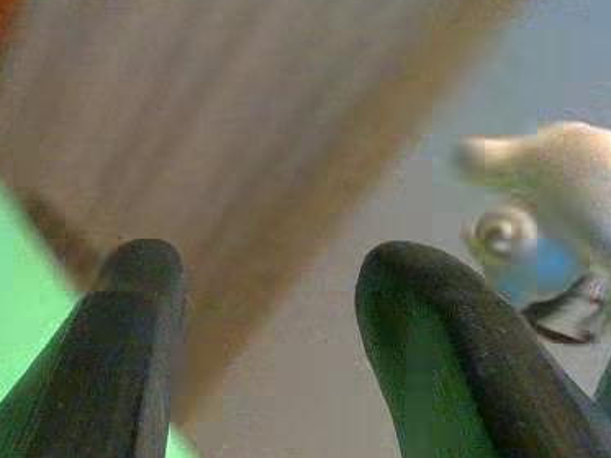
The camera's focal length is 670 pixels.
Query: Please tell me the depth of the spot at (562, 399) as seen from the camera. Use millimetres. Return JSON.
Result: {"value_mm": 66}
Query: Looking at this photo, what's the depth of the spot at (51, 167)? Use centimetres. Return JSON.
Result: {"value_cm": 79.8}
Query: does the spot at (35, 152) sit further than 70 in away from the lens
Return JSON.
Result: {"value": false}
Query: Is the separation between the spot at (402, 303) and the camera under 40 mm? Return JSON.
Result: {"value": false}
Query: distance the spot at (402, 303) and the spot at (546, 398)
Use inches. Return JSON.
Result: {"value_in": 1.0}
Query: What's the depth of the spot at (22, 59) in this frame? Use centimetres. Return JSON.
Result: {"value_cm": 77.6}
